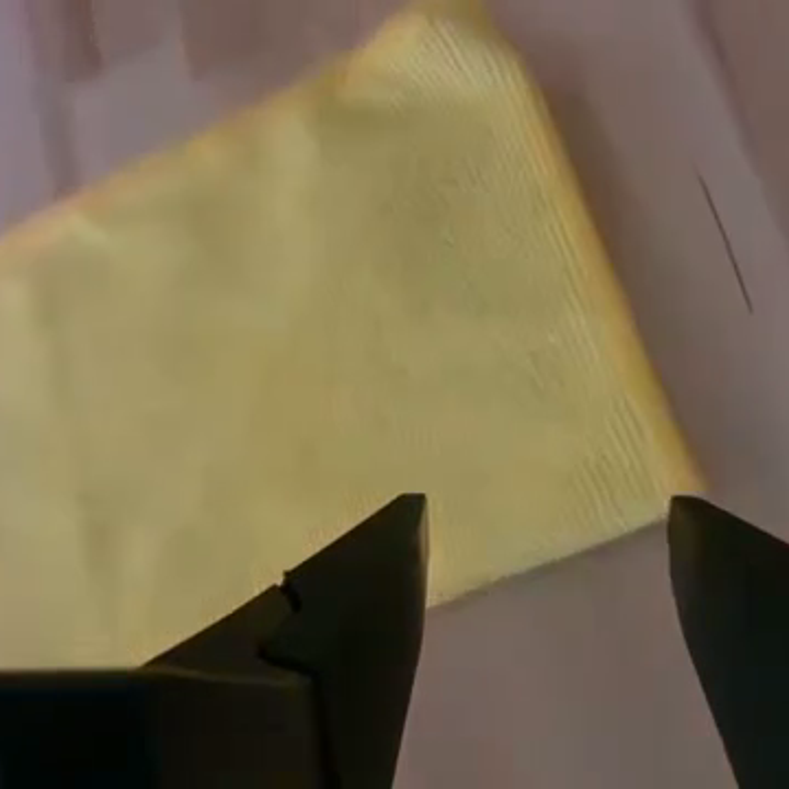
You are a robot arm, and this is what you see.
What would it take, sideways and vertically, for the arm to point at the yellow towel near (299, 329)? No need to be exact. Tell me briefly. Answer: Just 6 cm to the left and 1 cm up.
How far forward must the end effector still travel before its fingertips draw even with the yellow towel? No need to be exact. Tell me briefly. Answer: Something like 8 cm.
